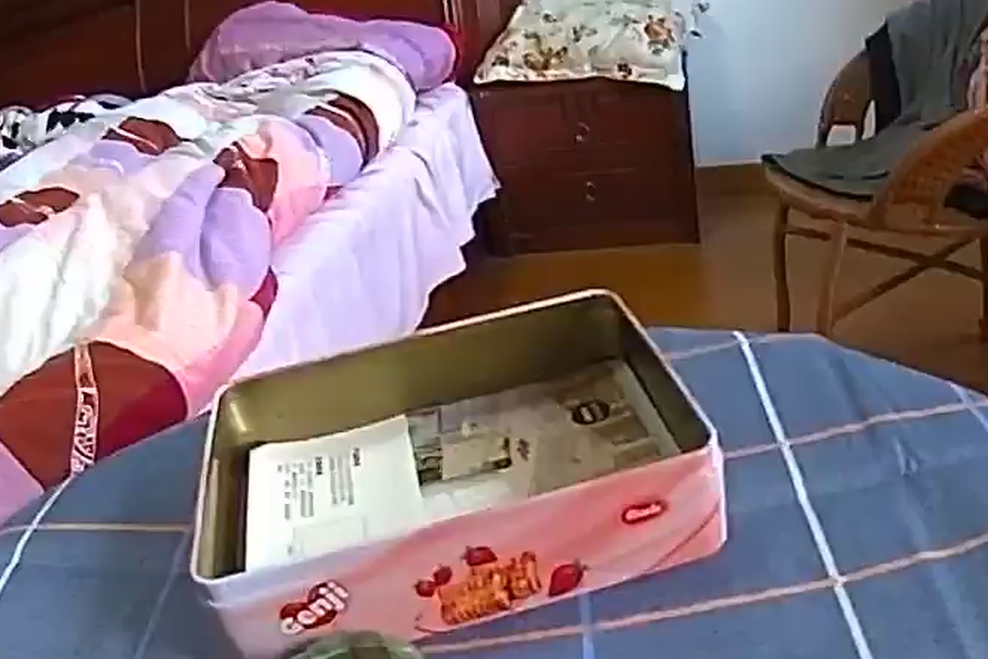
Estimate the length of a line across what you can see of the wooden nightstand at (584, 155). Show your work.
Actual size ≈ 42.8 cm
Edge pixels: (579, 80), (591, 247)
Apparent size = sqrt((591 - 579)^2 + (247 - 80)^2) = 167 px
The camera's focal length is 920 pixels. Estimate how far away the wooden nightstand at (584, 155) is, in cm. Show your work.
Distance = focal length * actual size / apparent size = 920 * 42.8 / 167 = 235.8 cm
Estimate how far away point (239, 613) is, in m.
0.295
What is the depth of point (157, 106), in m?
1.752
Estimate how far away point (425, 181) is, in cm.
173.8
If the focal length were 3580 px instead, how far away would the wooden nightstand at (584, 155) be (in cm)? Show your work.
Distance = focal length * actual size / apparent size = 3580 * 42.8 / 167 = 917.5 cm
